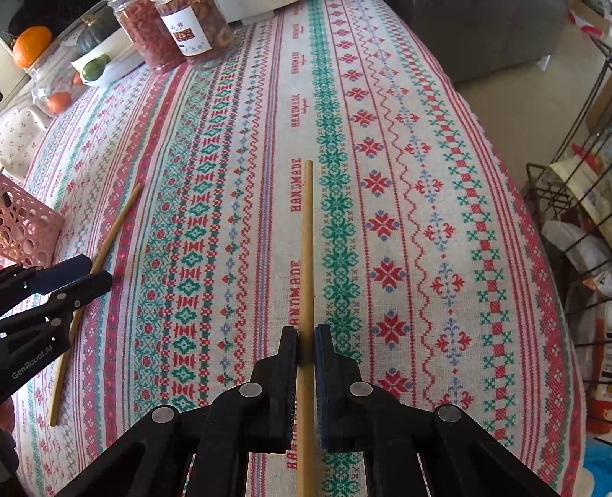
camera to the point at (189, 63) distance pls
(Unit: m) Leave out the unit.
0.244
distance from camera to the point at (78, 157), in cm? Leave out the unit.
24.6
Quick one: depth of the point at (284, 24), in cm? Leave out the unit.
25.3
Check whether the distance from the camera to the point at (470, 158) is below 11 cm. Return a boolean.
false
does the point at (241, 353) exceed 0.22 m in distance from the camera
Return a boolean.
false
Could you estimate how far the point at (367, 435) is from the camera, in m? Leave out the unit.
0.065
